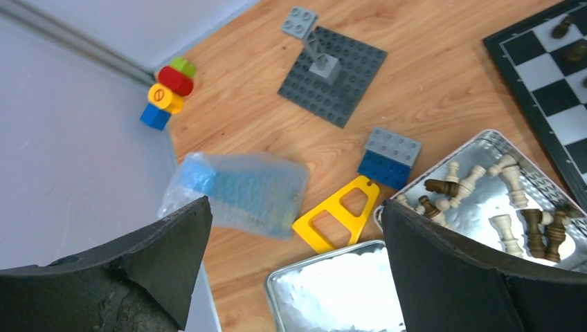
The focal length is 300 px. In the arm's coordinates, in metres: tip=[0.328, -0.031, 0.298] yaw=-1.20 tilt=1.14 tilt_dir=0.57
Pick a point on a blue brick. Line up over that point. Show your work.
Blue brick: at (385, 171)
Spot straight below the gripper: (378, 221)
Error right in the picture ≈ 0.016 m
Error up in the picture ≈ 0.065 m
Picture right, in the arm's axes = (cos(yaw), sin(yaw)) = (cos(-1.20), sin(-1.20)) = (0.362, -0.932)
Picture up, in the arm's axes = (-sin(yaw), cos(yaw)) = (0.932, 0.362)
Move = error right × picture right + error up × picture up = 0.016 × (0.362, -0.932) + 0.065 × (0.932, 0.362) = (0.066, 0.009) m
New position = tip + move = (0.328, -0.031) + (0.066, 0.009) = (0.394, -0.022) m
Distance to move = √(0.066² + 0.009²) = 0.067 m
Lined up before moving (within 0.02 m)? 0.067 ≥ 0.02, so no
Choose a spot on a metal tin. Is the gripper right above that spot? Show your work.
Metal tin: at (488, 204)
Spot straight below the gripper: (378, 221)
Error right in the picture ≈ 0.132 m
Error up in the picture ≈ 0.019 m
Picture right, in the arm's axes = (cos(yaw), sin(yaw)) = (cos(-1.20), sin(-1.20)) = (0.362, -0.932)
Picture up, in the arm's axes = (-sin(yaw), cos(yaw)) = (0.932, 0.362)
Move = error right × picture right + error up × picture up = 0.132 × (0.362, -0.932) + 0.019 × (0.932, 0.362) = (0.065, -0.116) m
New position = tip + move = (0.328, -0.031) + (0.065, -0.116) = (0.393, -0.147) m
Distance to move = √(0.065² + (-0.116)²) = 0.133 m
Lined up (within 0.02 m)? 0.133 ≥ 0.02, so no
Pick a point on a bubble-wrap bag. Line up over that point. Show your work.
Bubble-wrap bag: at (251, 183)
Spot straight below the gripper: (378, 221)
Error right in the picture ≈ -0.112 m
Error up in the picture ≈ 0.036 m
Picture right, in the arm's axes = (cos(yaw), sin(yaw)) = (cos(-1.20), sin(-1.20)) = (0.362, -0.932)
Picture up, in the arm's axes = (-sin(yaw), cos(yaw)) = (0.932, 0.362)
Move = error right × picture right + error up × picture up = -0.112 × (0.362, -0.932) + 0.036 × (0.932, 0.362) = (-0.007, 0.117) m
New position = tip + move = (0.328, -0.031) + (-0.007, 0.117) = (0.321, 0.086) m
Distance to move = √((-0.007)² + 0.117²) = 0.117 m
Lined up before moving (within 0.02 m)? 0.117 ≥ 0.02, so no
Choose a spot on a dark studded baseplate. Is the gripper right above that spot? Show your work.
Dark studded baseplate: at (331, 100)
Spot straight below the gripper: (378, 221)
Error right in the picture ≈ -0.060 m
Error up in the picture ≈ 0.180 m
Picture right, in the arm's axes = (cos(yaw), sin(yaw)) = (cos(-1.20), sin(-1.20)) = (0.362, -0.932)
Picture up, in the arm's axes = (-sin(yaw), cos(yaw)) = (0.932, 0.362)
Move = error right × picture right + error up × picture up = -0.060 × (0.362, -0.932) + 0.180 × (0.932, 0.362) = (0.146, 0.121) m
New position = tip + move = (0.328, -0.031) + (0.146, 0.121) = (0.474, 0.090) m
Distance to move = √(0.146² + 0.121²) = 0.190 m
Lined up (within 0.02 m)? 0.190 ≥ 0.02, so no
